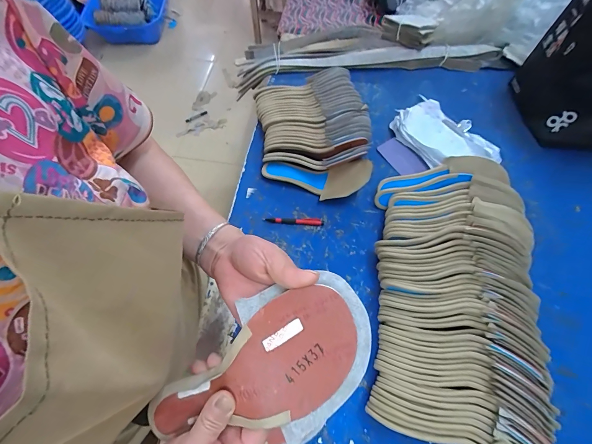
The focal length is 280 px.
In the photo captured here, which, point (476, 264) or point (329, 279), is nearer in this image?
point (329, 279)

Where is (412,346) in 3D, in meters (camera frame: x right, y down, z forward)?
(0.186, 0.200, 0.449)

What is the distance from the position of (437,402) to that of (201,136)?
1556mm

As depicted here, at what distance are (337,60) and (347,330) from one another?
784mm

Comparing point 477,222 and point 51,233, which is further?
point 477,222

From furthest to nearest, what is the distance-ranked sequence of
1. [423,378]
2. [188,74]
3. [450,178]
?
[188,74] > [450,178] > [423,378]

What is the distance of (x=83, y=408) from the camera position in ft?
0.502

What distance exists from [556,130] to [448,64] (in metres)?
0.324

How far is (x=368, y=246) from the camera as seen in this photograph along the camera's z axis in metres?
0.576

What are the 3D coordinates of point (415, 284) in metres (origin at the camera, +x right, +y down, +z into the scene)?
(0.207, 0.108, 0.485)

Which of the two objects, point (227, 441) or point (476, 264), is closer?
point (227, 441)

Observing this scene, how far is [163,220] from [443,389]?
44.8 centimetres

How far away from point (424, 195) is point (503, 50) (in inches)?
22.72

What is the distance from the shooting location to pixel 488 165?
54.4cm

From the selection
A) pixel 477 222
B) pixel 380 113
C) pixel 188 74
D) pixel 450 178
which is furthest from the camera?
pixel 188 74

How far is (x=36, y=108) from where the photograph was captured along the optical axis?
0.524 feet

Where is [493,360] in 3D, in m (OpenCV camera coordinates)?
(0.282, 0.198, 0.401)

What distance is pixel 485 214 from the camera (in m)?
0.506

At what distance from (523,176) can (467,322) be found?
16.38 inches

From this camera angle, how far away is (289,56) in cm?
79.3

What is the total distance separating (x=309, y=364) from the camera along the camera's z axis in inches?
8.80

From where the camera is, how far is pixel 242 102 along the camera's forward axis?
5.318 ft

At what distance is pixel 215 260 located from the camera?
294mm
